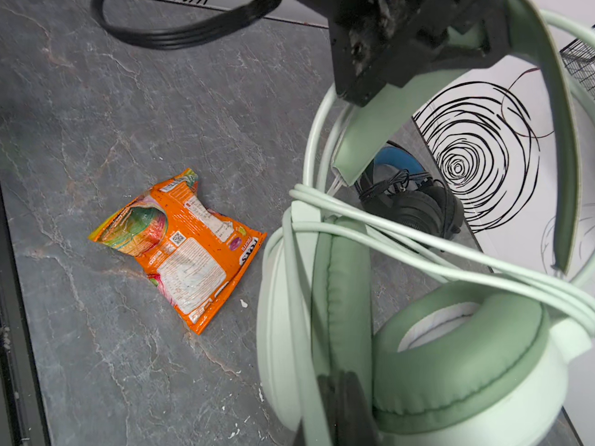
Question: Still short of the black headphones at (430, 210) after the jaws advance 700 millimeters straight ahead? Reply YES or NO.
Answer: NO

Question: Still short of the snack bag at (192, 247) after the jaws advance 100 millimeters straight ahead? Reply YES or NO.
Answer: YES

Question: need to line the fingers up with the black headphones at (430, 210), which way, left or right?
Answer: right

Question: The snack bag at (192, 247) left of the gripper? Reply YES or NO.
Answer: YES

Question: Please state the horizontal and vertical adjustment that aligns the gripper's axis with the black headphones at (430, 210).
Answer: right: 156 millimeters, then down: 124 millimeters

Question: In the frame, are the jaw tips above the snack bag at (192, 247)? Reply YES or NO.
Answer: NO

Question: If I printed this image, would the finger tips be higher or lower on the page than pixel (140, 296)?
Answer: lower

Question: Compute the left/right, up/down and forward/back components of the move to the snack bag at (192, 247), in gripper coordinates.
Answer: left: 148 millimeters, then down: 93 millimeters, then forward: 219 millimeters

